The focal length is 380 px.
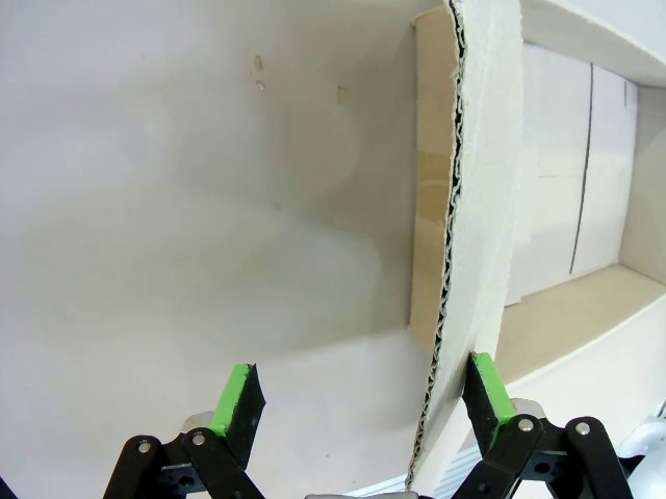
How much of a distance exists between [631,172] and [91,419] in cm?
60.0

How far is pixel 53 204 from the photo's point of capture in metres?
0.192

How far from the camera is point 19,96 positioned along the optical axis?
16.0 cm

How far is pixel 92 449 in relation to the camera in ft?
0.813

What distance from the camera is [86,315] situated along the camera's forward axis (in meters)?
0.222

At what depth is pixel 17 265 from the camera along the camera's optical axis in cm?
18.9

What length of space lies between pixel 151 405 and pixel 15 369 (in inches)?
4.52

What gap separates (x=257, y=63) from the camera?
211mm

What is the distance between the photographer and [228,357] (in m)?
0.275

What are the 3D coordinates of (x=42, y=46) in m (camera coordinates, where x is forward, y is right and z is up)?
(0.157, -0.172, 0.129)

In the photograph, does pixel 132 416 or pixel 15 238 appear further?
pixel 132 416

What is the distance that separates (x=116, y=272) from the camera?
0.740 feet

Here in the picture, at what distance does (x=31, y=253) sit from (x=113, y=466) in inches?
7.77

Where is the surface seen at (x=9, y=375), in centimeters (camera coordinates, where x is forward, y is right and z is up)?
(20.0, -23.3, -8.8)

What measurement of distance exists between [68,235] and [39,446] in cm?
19.0

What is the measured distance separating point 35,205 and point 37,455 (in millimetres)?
216

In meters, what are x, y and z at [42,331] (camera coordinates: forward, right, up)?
(0.207, -0.196, -0.051)

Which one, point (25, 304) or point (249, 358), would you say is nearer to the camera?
point (25, 304)

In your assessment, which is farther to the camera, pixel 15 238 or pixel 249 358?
pixel 249 358

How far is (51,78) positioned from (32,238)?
101mm

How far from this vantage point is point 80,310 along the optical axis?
21.9 centimetres
